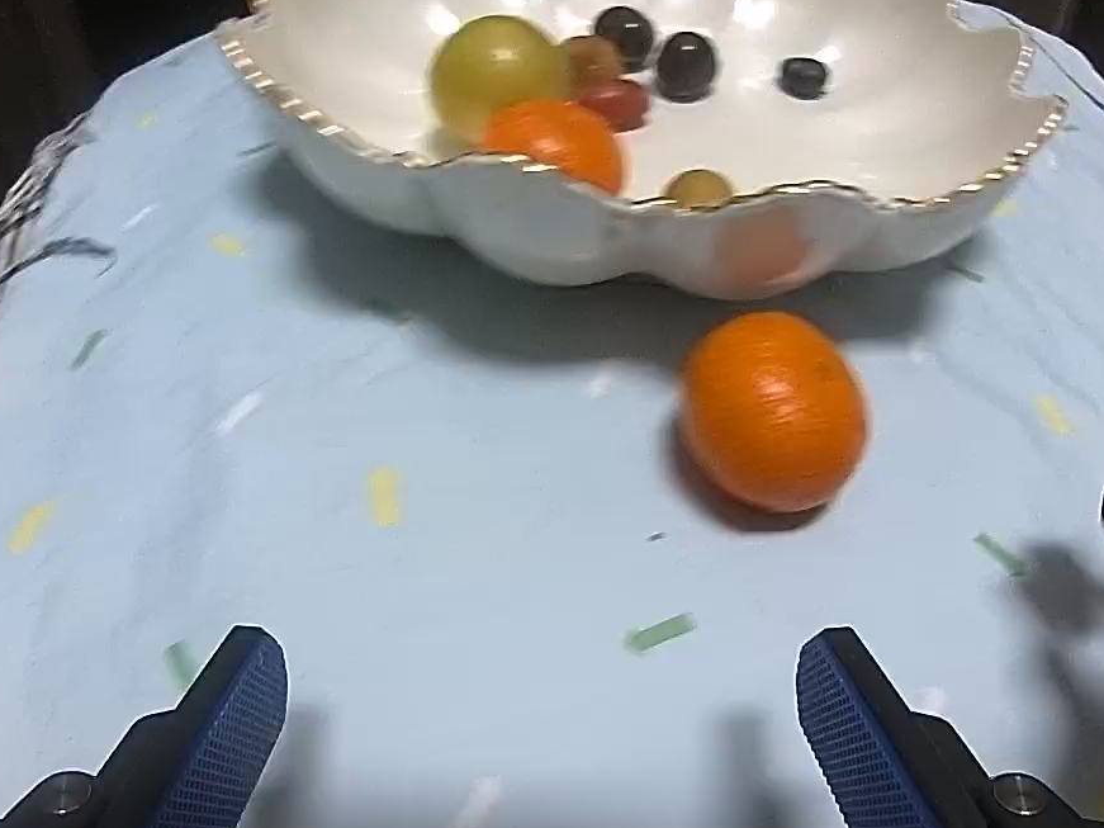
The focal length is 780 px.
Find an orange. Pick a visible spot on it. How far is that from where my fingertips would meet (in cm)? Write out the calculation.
Where the fingertips would meet: at (538, 635), depth ≈ 13.1 cm
Orange: at (772, 417), depth ≈ 15.4 cm
Forward = object depth − fingertip depth = 15.4 − 13.1 = 2.3 cm
Right of the fingertips ≈ 4.8 cm
Down from the fingertips ≈ -3.8 cm
Straight-line distance = √(forward² + right² + down²) = √(2.3² + 4.8² + (-3.8)²) = 6.5 cm
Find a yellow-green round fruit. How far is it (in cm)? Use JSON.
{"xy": [497, 62], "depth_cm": 22.2}
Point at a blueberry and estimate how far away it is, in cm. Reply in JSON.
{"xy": [687, 62], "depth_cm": 27.3}
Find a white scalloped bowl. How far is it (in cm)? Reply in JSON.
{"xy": [377, 10], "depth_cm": 27.7}
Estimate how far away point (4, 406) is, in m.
0.188
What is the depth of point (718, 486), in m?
0.181
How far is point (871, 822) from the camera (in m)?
0.083
